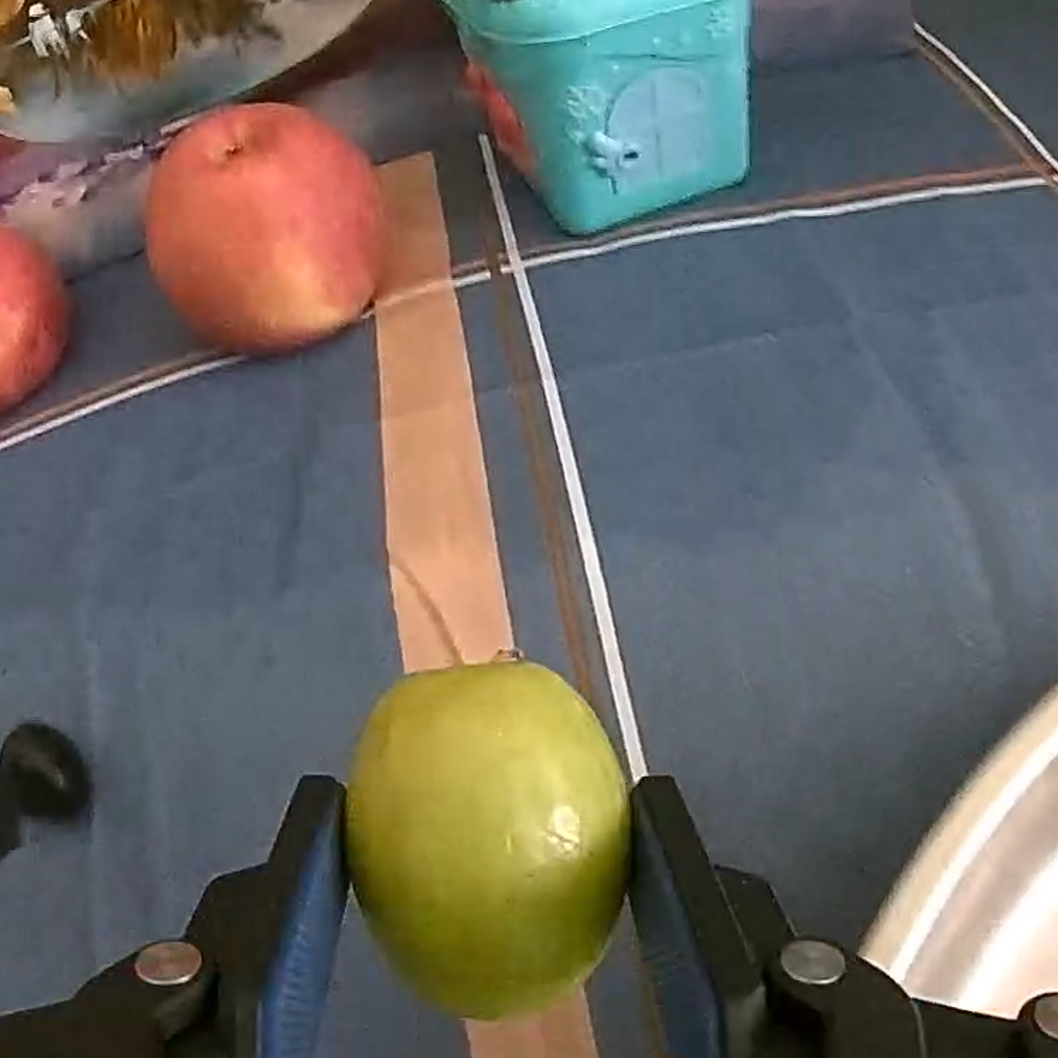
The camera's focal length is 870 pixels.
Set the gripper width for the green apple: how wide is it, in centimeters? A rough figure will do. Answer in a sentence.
The physical width of the green apple comes out to 4 cm.
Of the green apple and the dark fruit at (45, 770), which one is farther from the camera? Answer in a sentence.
As for the dark fruit at (45, 770) and the green apple, the farther away is the dark fruit.
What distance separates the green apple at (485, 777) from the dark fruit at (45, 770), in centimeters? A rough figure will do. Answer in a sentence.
The actual distance between the green apple at (485, 777) and the dark fruit at (45, 770) is close to 15 cm.
